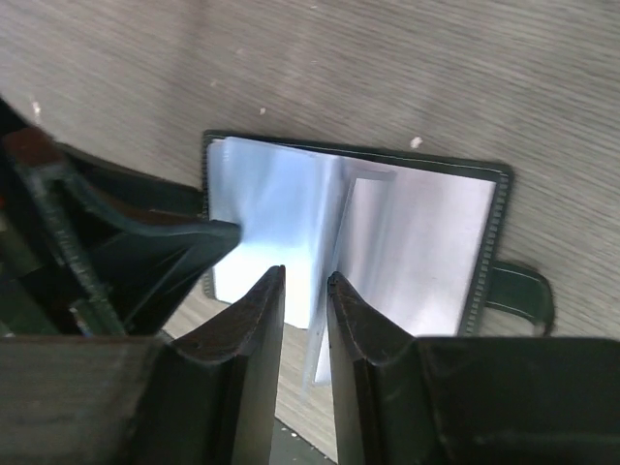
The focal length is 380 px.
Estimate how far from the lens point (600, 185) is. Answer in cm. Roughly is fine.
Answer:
14 centimetres
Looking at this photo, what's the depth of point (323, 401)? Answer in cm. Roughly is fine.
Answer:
22 centimetres
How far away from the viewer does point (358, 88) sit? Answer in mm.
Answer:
171 millimetres
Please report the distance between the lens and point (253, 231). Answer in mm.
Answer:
206 millimetres
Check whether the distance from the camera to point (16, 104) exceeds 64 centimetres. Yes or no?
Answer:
no
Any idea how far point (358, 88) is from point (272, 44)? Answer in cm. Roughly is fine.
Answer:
5 centimetres
